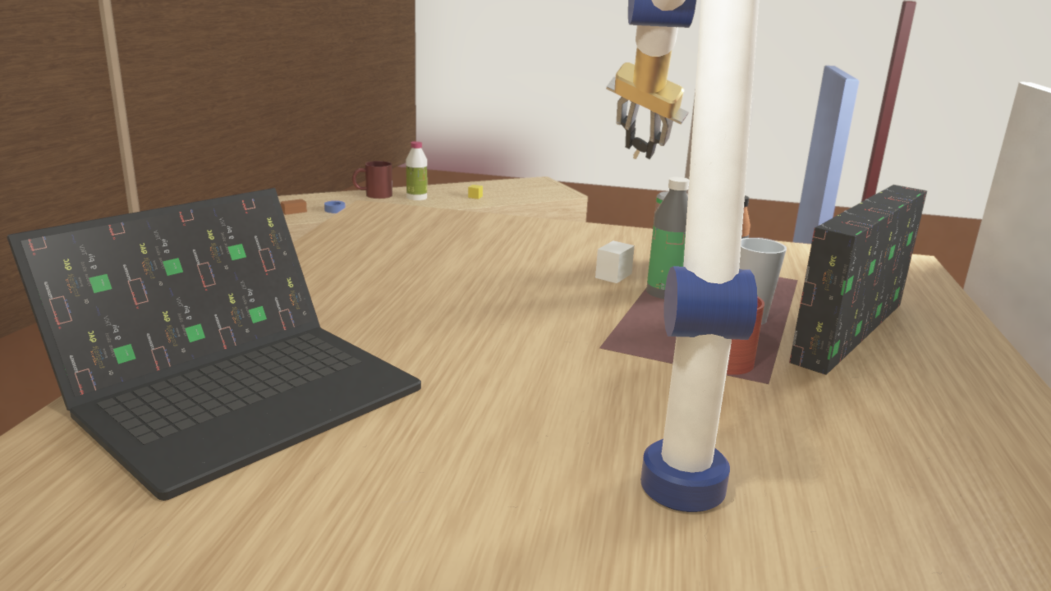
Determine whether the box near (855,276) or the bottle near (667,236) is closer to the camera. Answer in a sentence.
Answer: It looks like the box is nearer.
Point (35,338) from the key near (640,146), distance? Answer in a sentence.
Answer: That's roughly 282.0 cm.
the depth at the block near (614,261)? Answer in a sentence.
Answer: I'd estimate 128.3 cm.
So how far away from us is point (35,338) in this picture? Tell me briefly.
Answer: Depth: 307.4 cm.
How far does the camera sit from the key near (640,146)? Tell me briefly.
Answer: About 116.6 cm.
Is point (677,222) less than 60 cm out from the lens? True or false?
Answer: false
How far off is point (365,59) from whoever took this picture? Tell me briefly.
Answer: Around 529.5 cm.
